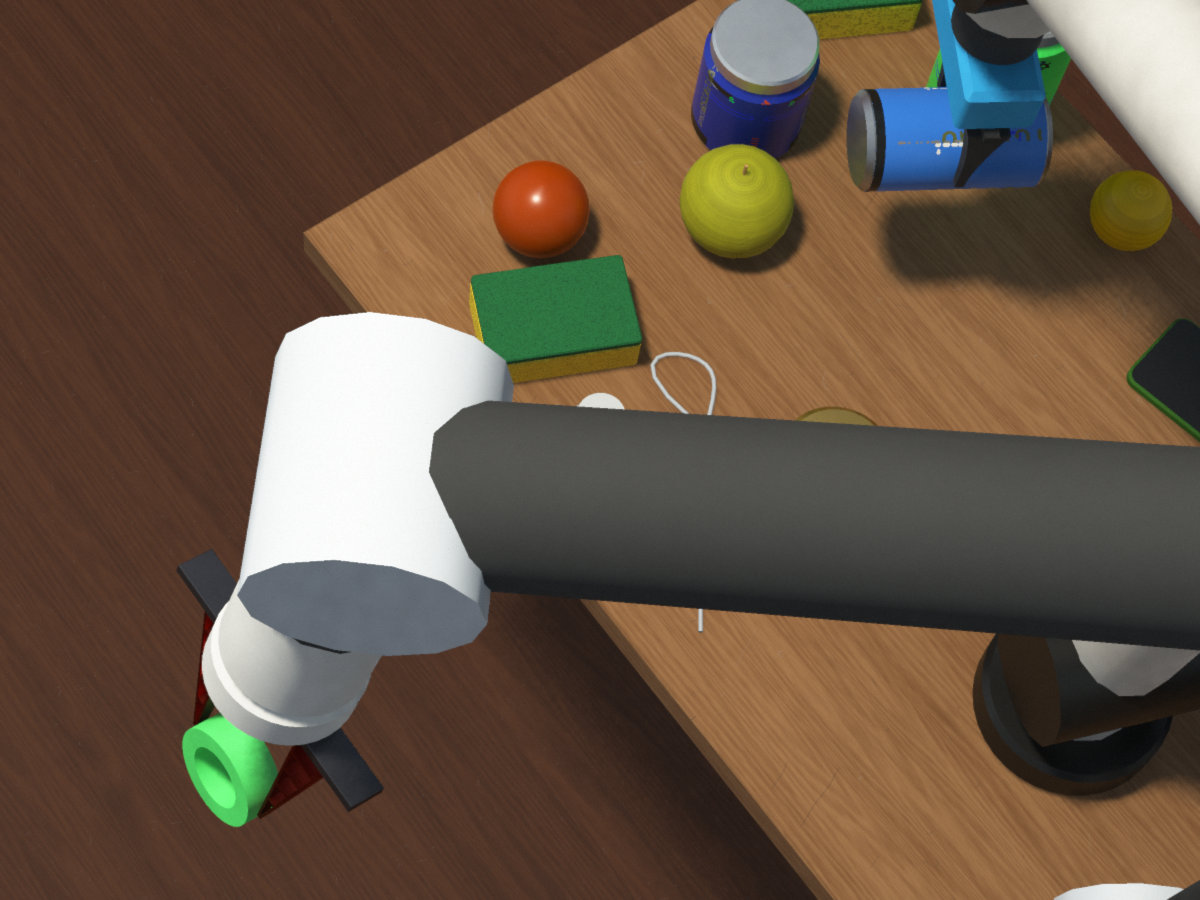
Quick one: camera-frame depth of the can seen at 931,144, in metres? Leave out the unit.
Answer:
1.58
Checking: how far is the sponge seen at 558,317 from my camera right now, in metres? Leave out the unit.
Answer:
1.66
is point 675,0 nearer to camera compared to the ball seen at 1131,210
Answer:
No.
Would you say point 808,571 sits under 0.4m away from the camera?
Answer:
No.
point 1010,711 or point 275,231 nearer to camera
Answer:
point 1010,711
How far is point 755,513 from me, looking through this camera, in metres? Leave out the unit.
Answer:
0.89
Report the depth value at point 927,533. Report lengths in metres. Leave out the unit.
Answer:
0.88
